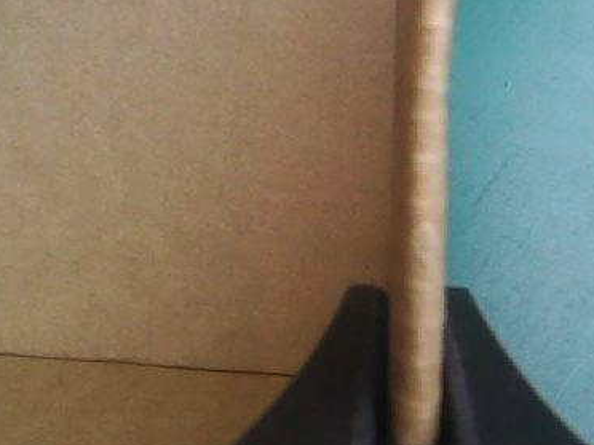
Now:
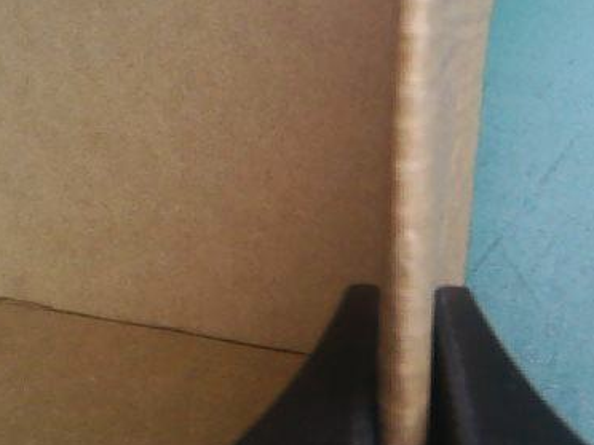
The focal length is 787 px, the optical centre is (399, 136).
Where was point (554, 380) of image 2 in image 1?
hidden
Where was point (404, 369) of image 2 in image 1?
moved
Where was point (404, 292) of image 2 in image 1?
moved
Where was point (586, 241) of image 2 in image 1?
[520, 258]
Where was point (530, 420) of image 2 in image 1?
on the gripper
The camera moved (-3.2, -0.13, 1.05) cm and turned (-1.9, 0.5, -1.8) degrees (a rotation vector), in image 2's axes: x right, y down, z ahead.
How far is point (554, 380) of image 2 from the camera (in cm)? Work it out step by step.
Match in image 1: hidden, so can't triangulate
Depth ≈ 32.5 cm
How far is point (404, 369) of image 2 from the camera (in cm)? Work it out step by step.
Match in image 1: it moved, so can't triangulate
Depth ≈ 9.4 cm
